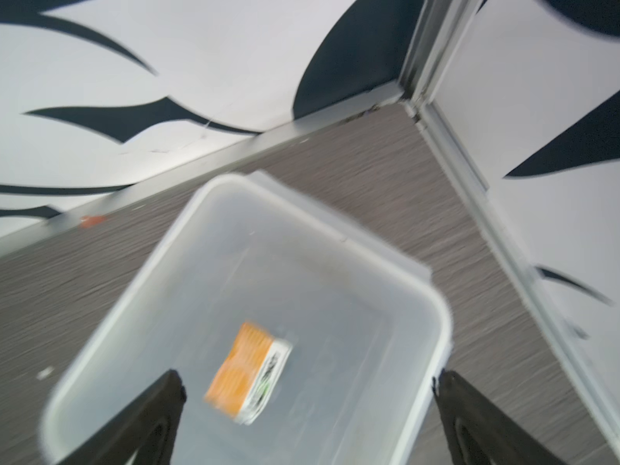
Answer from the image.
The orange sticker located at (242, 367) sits 0.14 m from the camera.
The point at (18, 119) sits 0.19 m from the camera.
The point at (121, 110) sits 0.21 m from the camera.
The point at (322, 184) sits 0.27 m from the camera.
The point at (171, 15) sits 0.17 m from the camera.
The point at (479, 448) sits 0.07 m from the camera.
